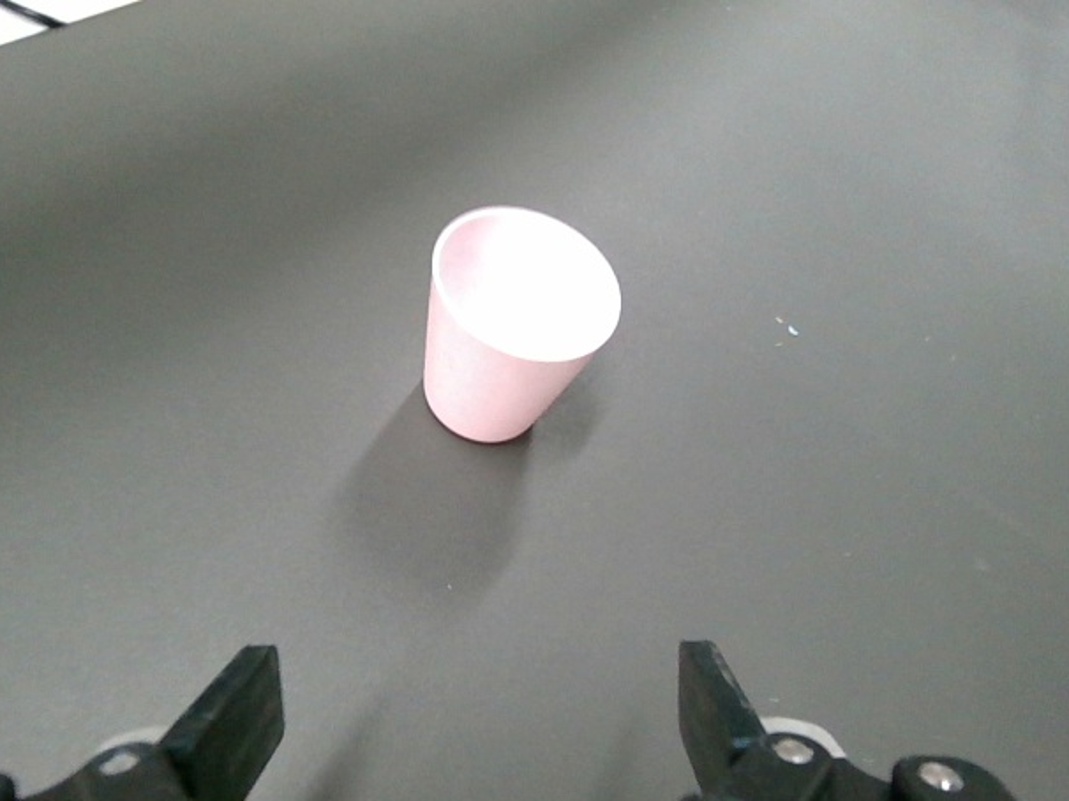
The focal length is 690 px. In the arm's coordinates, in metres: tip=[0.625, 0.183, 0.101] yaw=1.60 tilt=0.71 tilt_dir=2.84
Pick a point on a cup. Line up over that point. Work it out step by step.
Cup: at (526, 300)
Going straight down, the gripper lands at: (427, 750)
Offset right in the image ≈ 0.025 m
Offset up in the image ≈ 0.174 m
Image right, in the arm's axes = (cos(yaw), sin(yaw)) = (cos(1.60), sin(1.60)) = (-0.029, 1.000)
Image up, in the arm's axes = (-sin(yaw), cos(yaw)) = (-1.000, -0.029)
Move = offset right · image right + offset up · image up = 0.025 · (-0.029, 1.000) + 0.174 · (-1.000, -0.029) = (-0.175, 0.020) m
New position = tip + move = (0.625, 0.183) + (-0.175, 0.020) = (0.450, 0.203) m
Distance to move = √((-0.175)² + 0.020²) = 0.176 m
Lined up before moving (within 0.02 m)? 0.176 ≥ 0.02, so no
